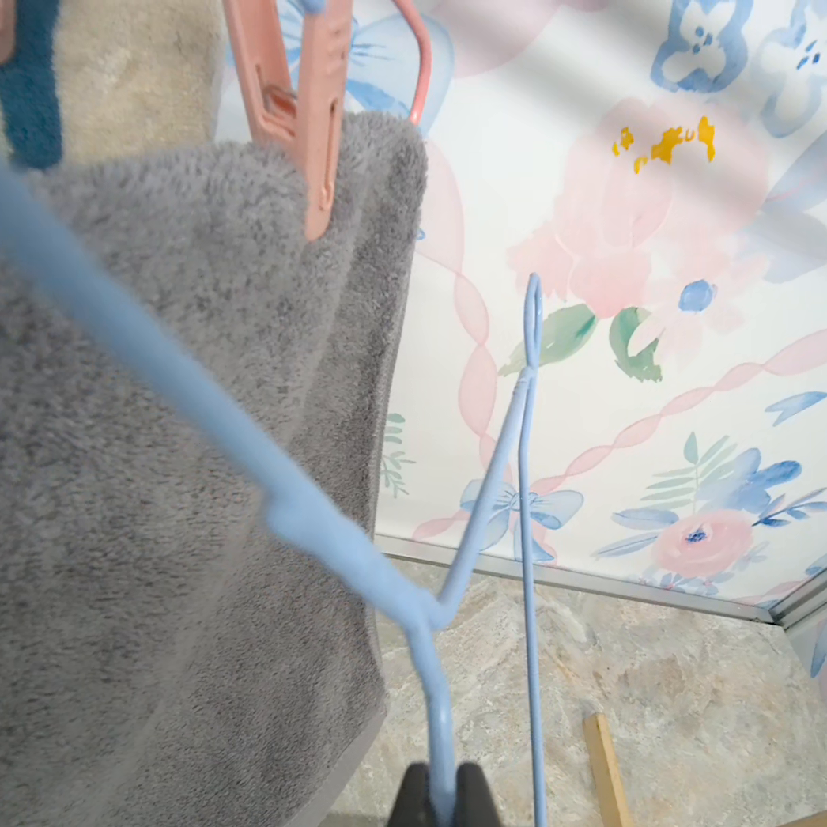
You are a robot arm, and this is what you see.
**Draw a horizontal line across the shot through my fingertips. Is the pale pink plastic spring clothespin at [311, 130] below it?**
No.

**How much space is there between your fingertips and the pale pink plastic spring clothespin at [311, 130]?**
Approx. 12.3 centimeters.

